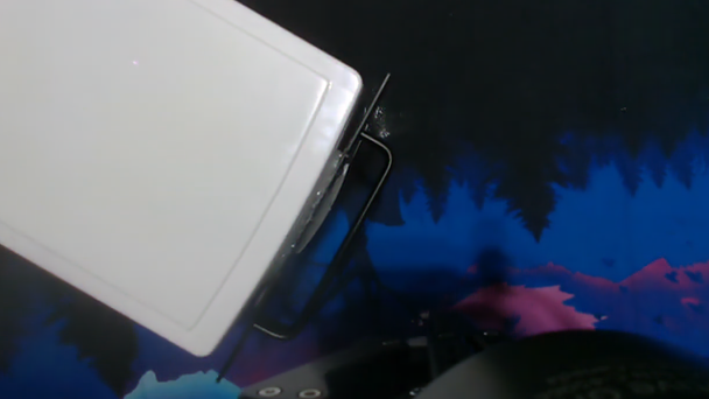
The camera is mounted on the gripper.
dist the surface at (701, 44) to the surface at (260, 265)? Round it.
About 0.43 m, straight-line.

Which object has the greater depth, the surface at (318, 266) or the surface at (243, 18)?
Farther: the surface at (318, 266)

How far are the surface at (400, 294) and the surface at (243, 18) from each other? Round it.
The distance is about 0.29 m.

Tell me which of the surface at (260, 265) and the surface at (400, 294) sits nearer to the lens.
The surface at (260, 265) is nearer the lens.

